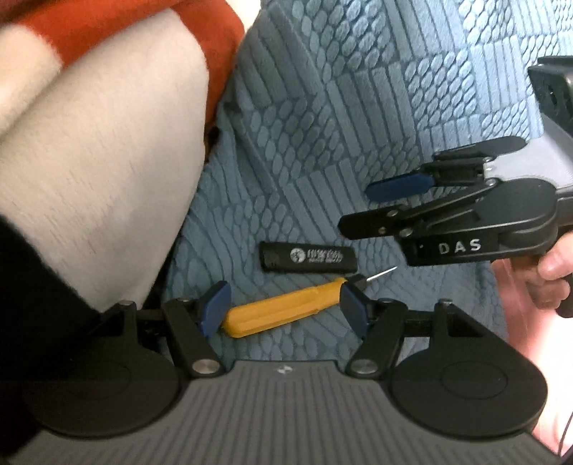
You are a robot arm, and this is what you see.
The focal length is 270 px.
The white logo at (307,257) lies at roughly 205 mm from the camera.
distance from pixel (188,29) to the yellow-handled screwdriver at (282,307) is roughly 165 mm
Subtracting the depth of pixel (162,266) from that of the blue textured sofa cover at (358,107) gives 25 mm.
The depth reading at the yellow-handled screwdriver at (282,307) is 165 mm.
